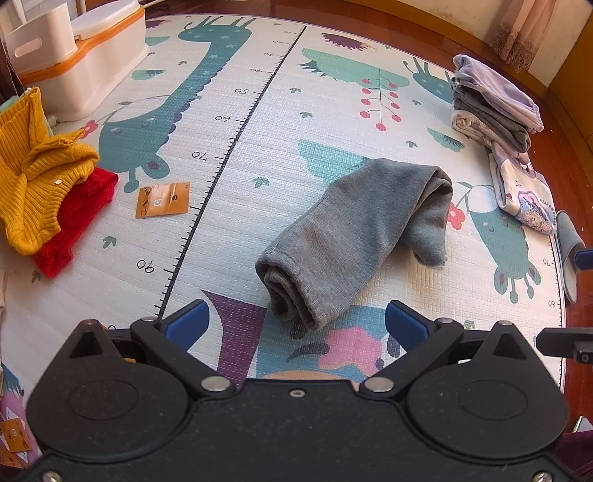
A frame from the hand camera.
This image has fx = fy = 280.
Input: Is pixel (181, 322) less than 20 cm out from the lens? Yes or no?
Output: Yes.
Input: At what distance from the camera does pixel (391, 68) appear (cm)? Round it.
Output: 68 cm.
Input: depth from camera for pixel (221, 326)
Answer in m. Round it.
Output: 0.32 m.
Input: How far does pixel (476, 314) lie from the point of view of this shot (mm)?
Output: 370 mm.
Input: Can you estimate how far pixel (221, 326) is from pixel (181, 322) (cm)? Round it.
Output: 23 cm.
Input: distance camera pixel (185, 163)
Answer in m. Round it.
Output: 0.42 m.
